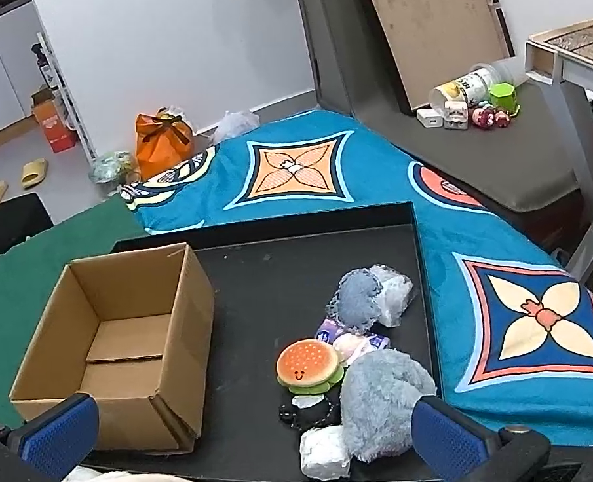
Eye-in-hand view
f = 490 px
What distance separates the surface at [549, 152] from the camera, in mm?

734 mm

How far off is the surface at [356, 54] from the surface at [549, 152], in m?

0.404 m

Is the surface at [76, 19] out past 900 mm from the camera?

Yes

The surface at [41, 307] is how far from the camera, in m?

0.627 m

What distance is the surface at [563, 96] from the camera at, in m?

0.467 m

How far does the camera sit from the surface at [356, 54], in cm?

89.9 cm

